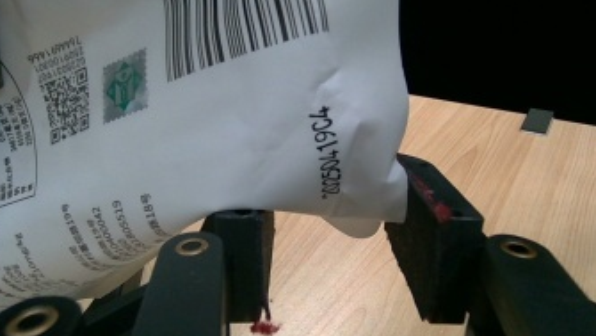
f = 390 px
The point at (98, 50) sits 0.069 metres from the camera.
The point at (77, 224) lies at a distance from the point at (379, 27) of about 0.069 metres.
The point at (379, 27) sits 0.064 metres from the camera.
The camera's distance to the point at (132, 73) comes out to 0.069 metres.
